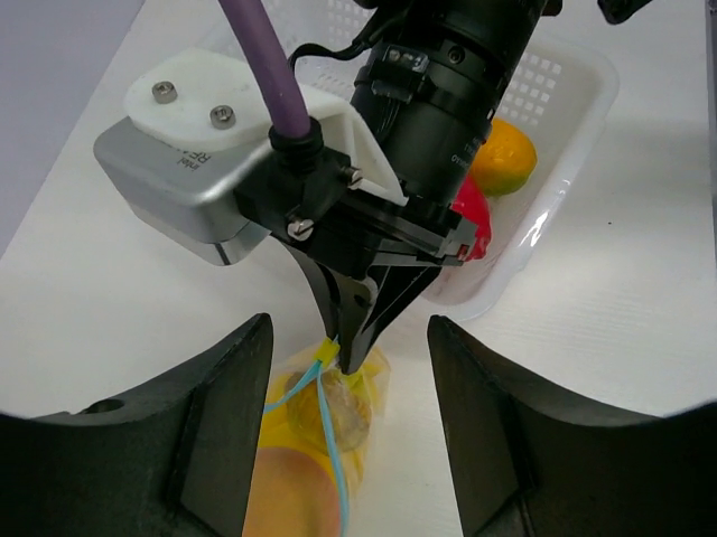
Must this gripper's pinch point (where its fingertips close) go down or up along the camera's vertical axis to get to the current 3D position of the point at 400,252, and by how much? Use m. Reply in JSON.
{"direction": "up", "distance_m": 0.027}

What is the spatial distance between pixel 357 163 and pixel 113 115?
1.715 ft

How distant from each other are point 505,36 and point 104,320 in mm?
428

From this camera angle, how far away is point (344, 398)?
0.789ft

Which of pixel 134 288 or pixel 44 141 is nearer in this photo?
pixel 134 288

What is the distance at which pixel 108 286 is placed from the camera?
44.0cm

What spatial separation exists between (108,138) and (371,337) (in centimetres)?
15.9

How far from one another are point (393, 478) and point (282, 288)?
0.636 ft

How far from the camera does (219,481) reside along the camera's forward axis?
0.298 ft

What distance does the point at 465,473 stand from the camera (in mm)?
106

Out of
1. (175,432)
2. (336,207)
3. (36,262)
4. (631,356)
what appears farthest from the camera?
(36,262)

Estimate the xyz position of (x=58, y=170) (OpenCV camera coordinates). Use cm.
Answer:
(-35.0, -11.9, 50.2)

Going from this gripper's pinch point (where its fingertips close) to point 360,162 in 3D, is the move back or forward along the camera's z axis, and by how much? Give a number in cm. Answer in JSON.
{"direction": "back", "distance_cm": 2.4}

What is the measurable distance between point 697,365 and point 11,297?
64.5cm

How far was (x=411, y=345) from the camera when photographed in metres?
0.384

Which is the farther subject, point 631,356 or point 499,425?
point 631,356

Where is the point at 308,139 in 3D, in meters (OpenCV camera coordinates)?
(-0.011, -0.029, 0.095)

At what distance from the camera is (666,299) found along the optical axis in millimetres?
374

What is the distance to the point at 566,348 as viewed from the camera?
1.208 ft

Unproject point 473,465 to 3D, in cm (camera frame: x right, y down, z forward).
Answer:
(2.6, 4.4, 9.9)

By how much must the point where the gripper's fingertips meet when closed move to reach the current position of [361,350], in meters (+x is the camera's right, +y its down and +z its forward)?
(0.002, 0.022, 0.080)

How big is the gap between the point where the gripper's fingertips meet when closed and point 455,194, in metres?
0.071

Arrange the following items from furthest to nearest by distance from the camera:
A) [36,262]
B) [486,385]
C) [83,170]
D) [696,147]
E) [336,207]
1. [83,170]
2. [36,262]
3. [696,147]
4. [336,207]
5. [486,385]

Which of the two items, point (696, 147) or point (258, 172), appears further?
point (696, 147)

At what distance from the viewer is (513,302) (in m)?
0.387

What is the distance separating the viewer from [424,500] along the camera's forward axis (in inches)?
13.29
